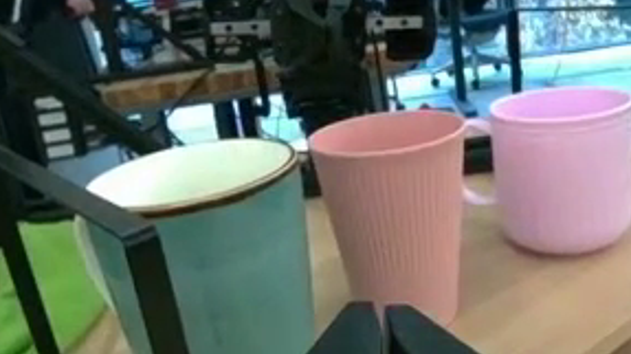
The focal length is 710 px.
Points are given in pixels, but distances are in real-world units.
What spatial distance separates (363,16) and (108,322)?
0.31 m

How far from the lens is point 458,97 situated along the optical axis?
15.303ft

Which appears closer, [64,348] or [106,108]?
[64,348]

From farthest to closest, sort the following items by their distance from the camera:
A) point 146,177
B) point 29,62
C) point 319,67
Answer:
point 29,62 > point 319,67 > point 146,177

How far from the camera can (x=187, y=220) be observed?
263 mm

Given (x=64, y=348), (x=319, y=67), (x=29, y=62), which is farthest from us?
(x=29, y=62)

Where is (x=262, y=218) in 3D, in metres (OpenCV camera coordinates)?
(-0.021, 0.016, 0.280)

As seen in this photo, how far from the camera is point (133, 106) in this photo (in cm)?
179.5

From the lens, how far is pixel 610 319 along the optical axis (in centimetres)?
36.9

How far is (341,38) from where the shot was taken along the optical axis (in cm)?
56.0

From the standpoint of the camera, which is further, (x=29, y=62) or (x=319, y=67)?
(x=29, y=62)

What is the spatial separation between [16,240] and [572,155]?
1.000 feet

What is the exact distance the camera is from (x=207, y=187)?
28.8 cm

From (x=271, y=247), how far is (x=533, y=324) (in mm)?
168

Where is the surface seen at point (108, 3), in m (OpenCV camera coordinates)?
(-0.590, -0.495, 2.080)

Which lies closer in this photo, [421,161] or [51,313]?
[421,161]

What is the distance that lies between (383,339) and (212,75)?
1.70 m

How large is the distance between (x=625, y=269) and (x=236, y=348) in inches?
10.08

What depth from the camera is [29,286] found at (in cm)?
37.3

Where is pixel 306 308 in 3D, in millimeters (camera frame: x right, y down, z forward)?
(-4, 58, 314)

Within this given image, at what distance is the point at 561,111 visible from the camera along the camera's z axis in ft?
1.54

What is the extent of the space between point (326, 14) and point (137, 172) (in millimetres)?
296

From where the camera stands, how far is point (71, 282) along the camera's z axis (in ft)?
1.88
